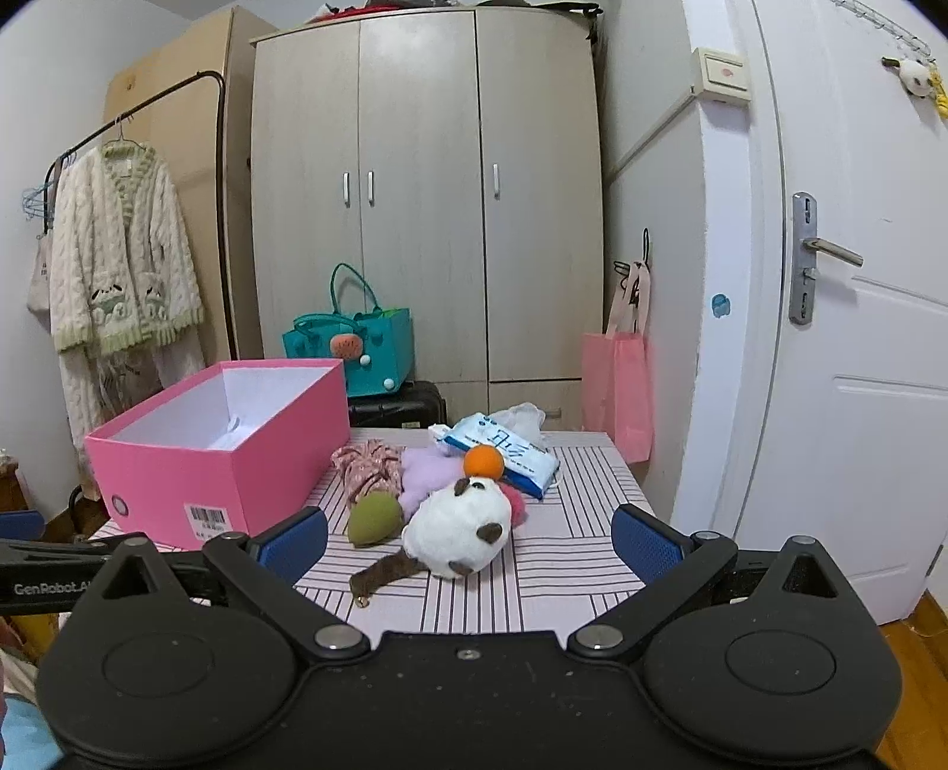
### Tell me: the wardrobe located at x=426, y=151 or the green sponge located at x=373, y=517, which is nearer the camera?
The nearer one is the green sponge.

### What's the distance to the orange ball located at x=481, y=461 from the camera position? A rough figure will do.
It's roughly 16 in from the lens.

